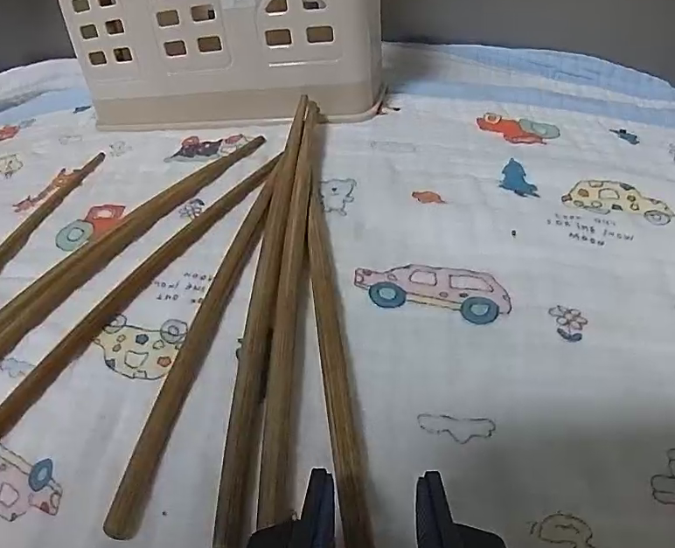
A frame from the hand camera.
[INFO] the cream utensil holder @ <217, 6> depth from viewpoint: 0.26 m
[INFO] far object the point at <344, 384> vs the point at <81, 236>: The point at <81, 236>
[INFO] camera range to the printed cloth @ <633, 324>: 0.17 m
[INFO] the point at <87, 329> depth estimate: 0.19 m
